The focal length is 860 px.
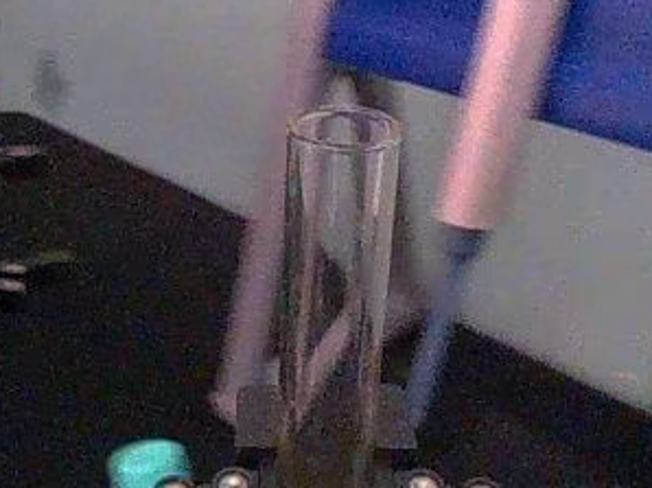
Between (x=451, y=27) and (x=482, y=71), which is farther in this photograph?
(x=451, y=27)

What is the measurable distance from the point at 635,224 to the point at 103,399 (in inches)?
12.36

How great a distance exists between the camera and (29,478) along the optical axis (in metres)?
0.45

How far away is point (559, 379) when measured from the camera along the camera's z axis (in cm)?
53.2

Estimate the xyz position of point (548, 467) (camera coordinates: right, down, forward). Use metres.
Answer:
(0.114, 0.114, 0.468)

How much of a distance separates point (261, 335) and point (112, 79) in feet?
1.36

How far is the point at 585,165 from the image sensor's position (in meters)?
0.49

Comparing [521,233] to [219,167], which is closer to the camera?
[521,233]

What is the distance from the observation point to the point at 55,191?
2.450 ft

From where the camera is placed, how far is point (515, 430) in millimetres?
492

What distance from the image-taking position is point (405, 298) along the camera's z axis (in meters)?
0.57

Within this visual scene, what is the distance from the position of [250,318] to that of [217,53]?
285mm

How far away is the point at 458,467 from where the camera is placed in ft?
1.53

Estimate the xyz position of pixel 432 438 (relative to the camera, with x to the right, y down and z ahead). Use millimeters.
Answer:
(57, 104, 485)

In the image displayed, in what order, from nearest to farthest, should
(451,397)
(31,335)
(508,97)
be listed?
1. (508,97)
2. (451,397)
3. (31,335)

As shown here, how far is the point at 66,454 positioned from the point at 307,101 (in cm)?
22.5

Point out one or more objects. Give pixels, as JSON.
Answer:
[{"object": "test tube", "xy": [333, 248]}]

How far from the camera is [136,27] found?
0.74m
